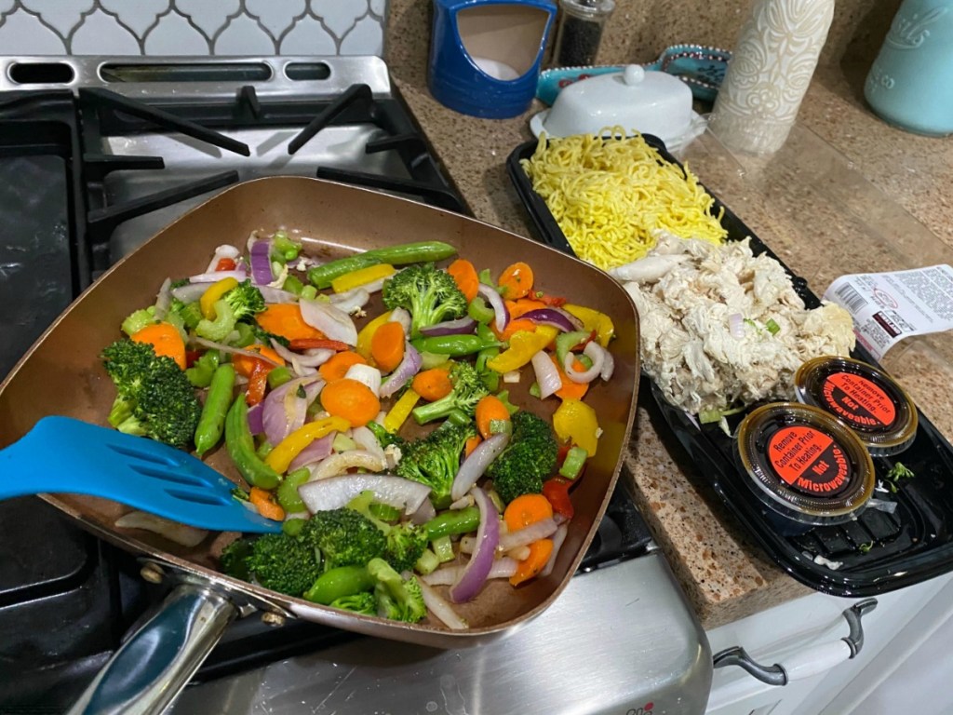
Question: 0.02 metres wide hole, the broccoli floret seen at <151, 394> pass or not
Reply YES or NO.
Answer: NO.

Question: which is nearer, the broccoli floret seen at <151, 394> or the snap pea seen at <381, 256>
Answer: The broccoli floret.

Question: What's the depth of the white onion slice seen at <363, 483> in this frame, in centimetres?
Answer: Approximately 42 centimetres.

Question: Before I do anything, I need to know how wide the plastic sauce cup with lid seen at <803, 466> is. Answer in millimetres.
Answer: Approximately 68 millimetres.

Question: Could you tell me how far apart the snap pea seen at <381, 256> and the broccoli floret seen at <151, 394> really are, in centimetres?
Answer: Approximately 15 centimetres.

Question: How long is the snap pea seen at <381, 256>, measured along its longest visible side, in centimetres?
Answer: Approximately 8 centimetres.

